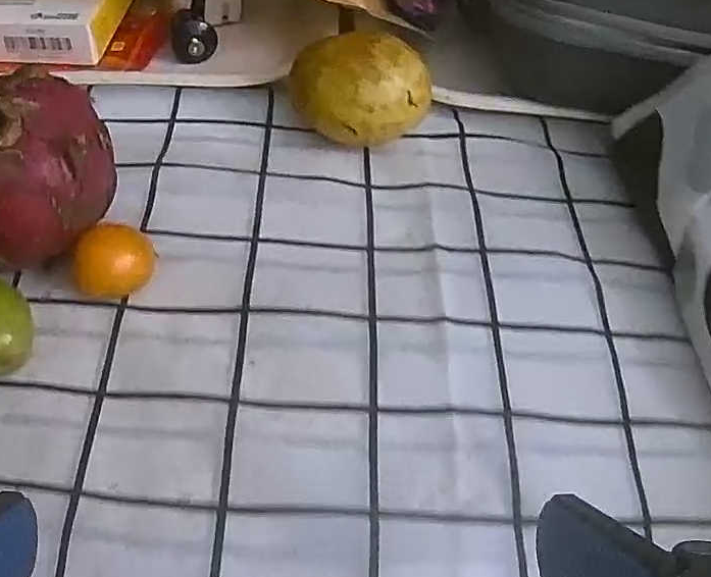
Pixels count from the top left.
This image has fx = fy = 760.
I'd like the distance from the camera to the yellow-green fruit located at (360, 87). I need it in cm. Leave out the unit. 32.2
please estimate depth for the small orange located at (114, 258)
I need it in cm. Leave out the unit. 26.7
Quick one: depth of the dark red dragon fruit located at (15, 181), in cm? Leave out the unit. 24.0
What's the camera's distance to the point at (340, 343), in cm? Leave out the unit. 27.4
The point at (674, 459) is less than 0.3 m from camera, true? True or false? True
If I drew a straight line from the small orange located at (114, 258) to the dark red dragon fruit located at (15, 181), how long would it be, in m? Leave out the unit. 0.046
